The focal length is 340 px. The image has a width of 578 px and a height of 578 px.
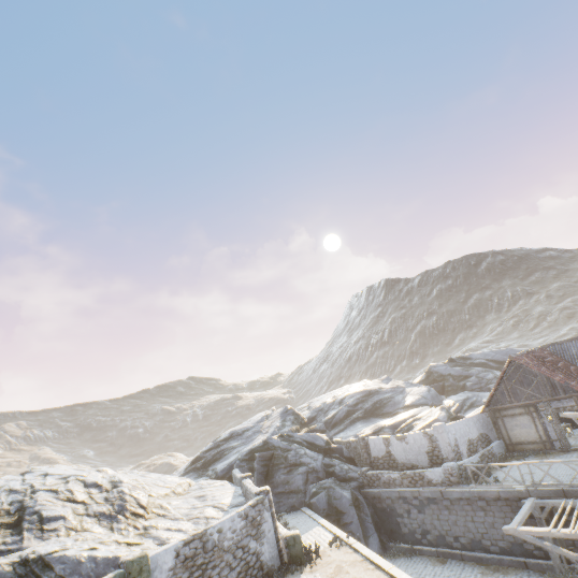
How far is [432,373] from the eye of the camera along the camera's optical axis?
138ft

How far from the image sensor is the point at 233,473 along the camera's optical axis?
25.1 m

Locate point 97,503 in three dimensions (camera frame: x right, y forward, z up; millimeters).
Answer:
(-9789, 17822, -11123)

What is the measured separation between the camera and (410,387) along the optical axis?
3761cm

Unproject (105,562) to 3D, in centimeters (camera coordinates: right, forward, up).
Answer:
(-627, 1186, -950)

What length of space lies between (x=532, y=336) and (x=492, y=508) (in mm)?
70285

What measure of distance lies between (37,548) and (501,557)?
65.7 ft

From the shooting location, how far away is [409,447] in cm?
2143

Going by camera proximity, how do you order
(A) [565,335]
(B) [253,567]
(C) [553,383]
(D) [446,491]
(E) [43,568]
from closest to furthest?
(E) [43,568], (B) [253,567], (D) [446,491], (C) [553,383], (A) [565,335]

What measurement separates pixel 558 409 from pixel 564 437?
5.22ft

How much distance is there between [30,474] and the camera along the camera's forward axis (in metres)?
21.0

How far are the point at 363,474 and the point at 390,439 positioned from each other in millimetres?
3059

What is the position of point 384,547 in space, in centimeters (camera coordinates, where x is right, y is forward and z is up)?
(584, 2008, -1584)

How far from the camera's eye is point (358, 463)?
25001 mm

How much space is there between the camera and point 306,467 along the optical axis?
23.4 meters

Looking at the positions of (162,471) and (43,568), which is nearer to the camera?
(43,568)

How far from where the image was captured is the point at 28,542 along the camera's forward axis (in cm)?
1412

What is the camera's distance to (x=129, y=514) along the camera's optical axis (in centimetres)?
1740

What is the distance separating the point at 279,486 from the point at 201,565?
41.4 feet

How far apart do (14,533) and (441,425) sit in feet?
70.8

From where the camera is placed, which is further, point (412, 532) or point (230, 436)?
point (230, 436)

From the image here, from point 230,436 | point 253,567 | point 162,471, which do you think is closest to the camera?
point 253,567

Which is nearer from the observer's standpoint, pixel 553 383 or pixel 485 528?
pixel 485 528
